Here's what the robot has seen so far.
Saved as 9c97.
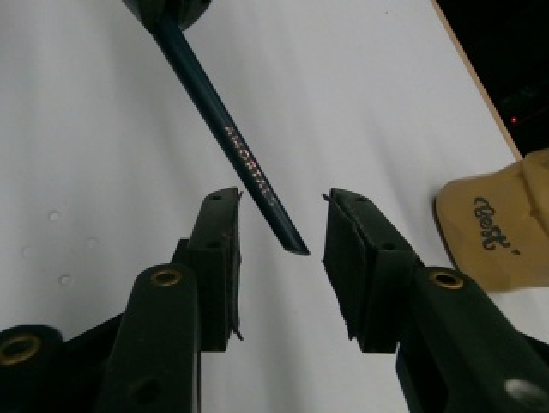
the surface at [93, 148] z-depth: 140 millimeters
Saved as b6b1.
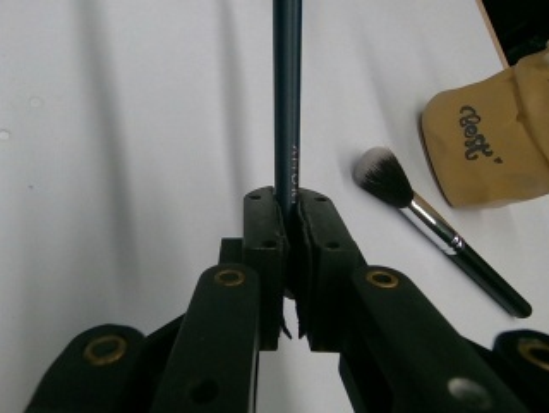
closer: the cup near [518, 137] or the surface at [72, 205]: the surface at [72, 205]
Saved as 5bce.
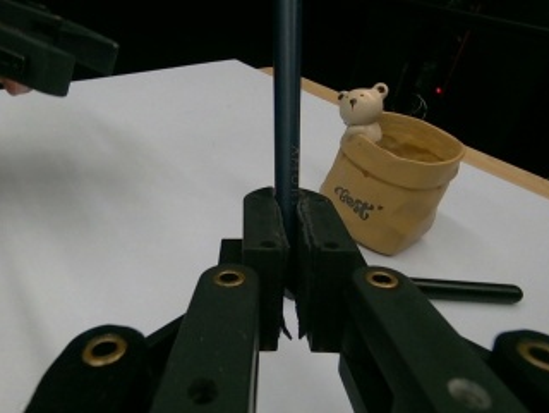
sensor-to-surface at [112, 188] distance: 295 millimeters
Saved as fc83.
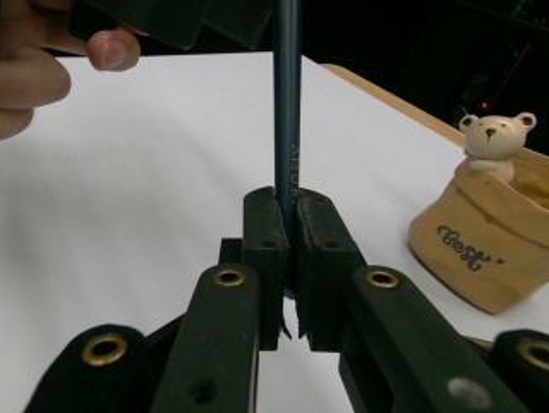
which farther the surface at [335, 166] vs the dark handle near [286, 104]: the surface at [335, 166]
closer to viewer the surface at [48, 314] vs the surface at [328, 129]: the surface at [48, 314]
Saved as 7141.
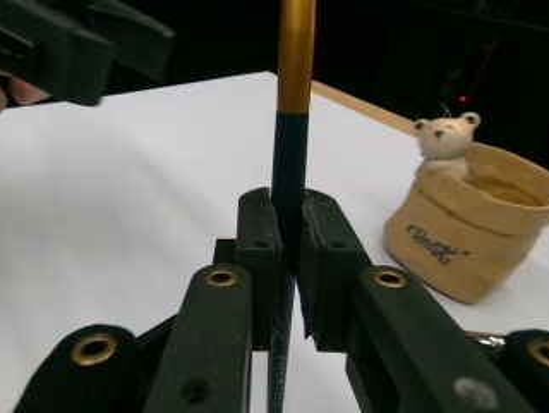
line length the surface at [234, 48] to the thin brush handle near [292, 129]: 1156 millimeters
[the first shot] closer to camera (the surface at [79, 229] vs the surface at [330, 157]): the surface at [79, 229]
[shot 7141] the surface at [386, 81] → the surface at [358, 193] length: 1214 millimeters
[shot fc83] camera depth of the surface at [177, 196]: 259 millimeters
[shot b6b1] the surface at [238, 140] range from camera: 160 millimeters
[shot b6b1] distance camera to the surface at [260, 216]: 91 millimeters
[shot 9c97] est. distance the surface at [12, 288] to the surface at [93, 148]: 58 millimeters
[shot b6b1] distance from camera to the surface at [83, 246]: 110 millimeters
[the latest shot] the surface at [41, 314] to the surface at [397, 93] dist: 1496 millimeters
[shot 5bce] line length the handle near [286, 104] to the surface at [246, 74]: 521 millimeters
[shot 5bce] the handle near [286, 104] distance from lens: 82 millimeters
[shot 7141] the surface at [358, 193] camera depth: 337 millimeters
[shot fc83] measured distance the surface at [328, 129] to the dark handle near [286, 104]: 323 millimeters
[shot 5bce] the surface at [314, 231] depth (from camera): 73 millimeters
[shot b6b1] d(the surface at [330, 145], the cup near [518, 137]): 99 millimeters
